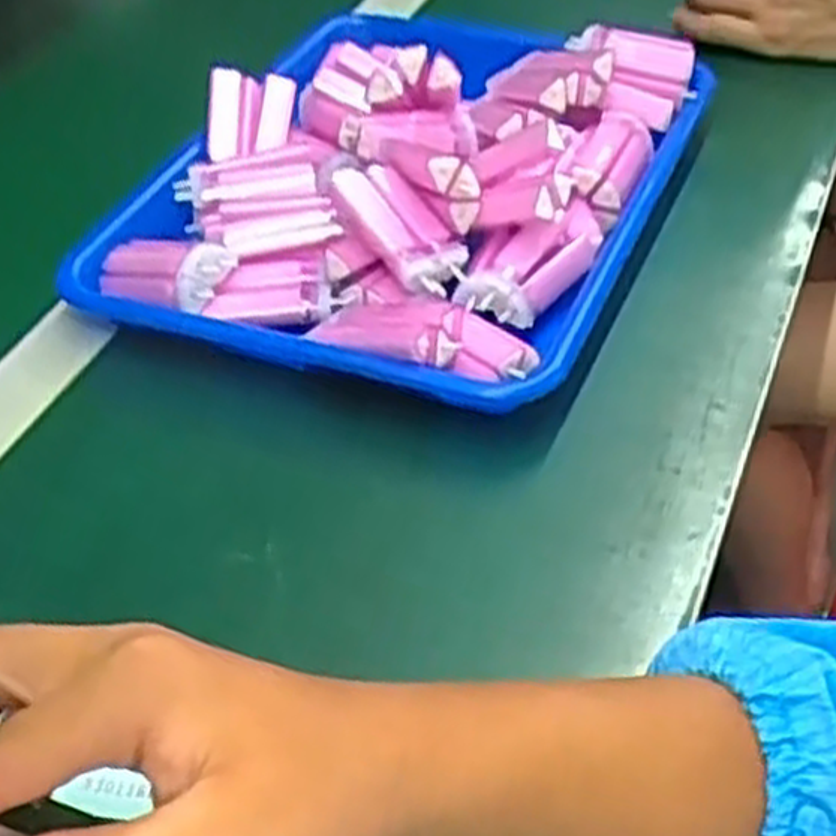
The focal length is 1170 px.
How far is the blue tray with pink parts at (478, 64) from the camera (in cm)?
58.4
